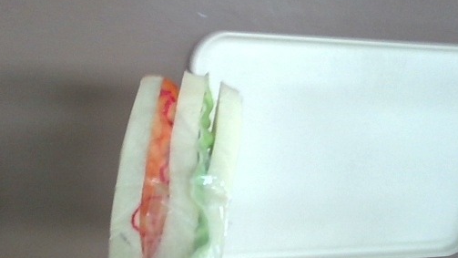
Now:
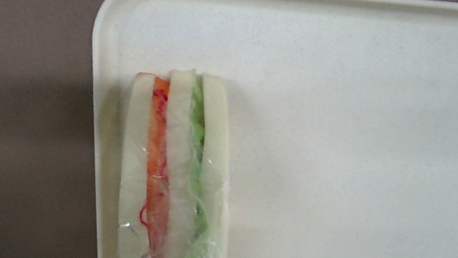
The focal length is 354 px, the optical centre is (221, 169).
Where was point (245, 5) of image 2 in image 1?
[273, 45]
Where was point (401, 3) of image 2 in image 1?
[352, 42]
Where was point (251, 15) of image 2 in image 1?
[276, 51]
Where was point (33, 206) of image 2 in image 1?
hidden
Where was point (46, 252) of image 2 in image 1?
hidden
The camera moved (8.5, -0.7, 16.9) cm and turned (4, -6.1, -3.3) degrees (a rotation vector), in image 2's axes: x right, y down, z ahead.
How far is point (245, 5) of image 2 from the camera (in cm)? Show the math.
Same point in image 1: (273, 45)
Lens distortion: small
Corrected for the turn = (273, 45) rotated by (-4, 6.1, 3.3) degrees = (317, 74)
Disparity in x = 317 − 245 = 72 px
Pixels from centre = 317 − 221 = 96 px
Depth = (focal length × move right − pixels from centre × move ahead) ÷ disparity = (354 × 8.5 − 96 × 16.9) ÷ 72 = (3009 − 1622.4) ÷ 72 = 1386.6 ÷ 72 = 19.3 cm
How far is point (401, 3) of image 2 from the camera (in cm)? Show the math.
Same point in image 1: (352, 42)
Lens distortion: small
Corrected for the turn = (352, 42) rotated by (-4, 6.1, 3.3) degrees = (400, 73)
Disparity in y = 73 − 3 = 70 px
Pixels from centre = 73 − 169 = -96 px
Depth = (focal length × move down − pixels from centre × move ahead) ÷ disparity = (354 × (-0.7) − (-96) × 16.9) ÷ 70 = (-247.8 − (-1622.4)) ÷ 70 = 1374.6 ÷ 70 = 19.6 cm
